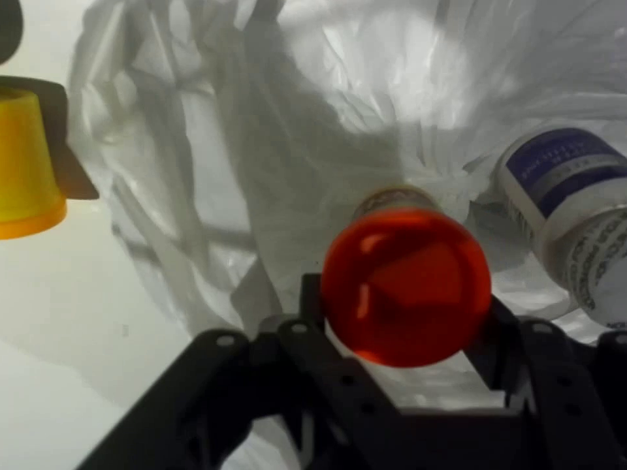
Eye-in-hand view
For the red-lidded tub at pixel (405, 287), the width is 5.1cm.
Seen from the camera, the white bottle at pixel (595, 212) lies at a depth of 15.2cm.
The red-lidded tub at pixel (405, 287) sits 14.3cm from the camera.
